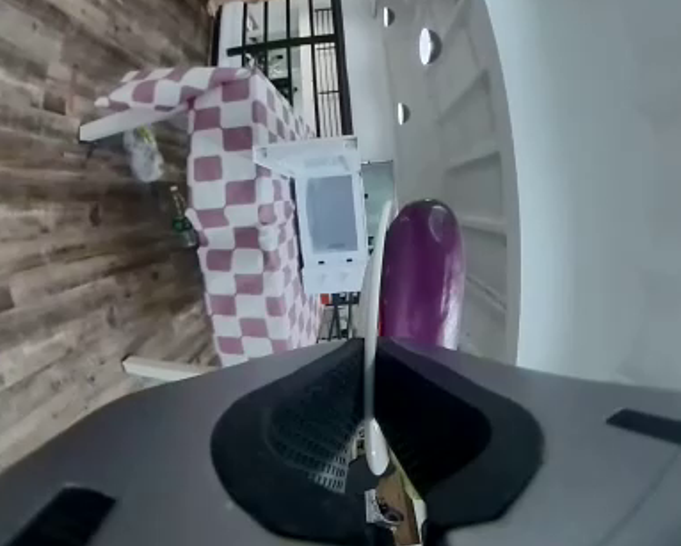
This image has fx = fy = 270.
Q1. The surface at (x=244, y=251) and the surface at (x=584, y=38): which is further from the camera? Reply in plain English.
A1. Looks like the surface at (x=584, y=38).

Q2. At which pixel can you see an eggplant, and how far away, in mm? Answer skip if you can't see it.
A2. (x=424, y=271), 133 millimeters

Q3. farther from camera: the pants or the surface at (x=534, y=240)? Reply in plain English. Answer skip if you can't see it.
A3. skip

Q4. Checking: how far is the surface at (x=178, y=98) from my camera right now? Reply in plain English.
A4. About 595 millimeters from the camera.

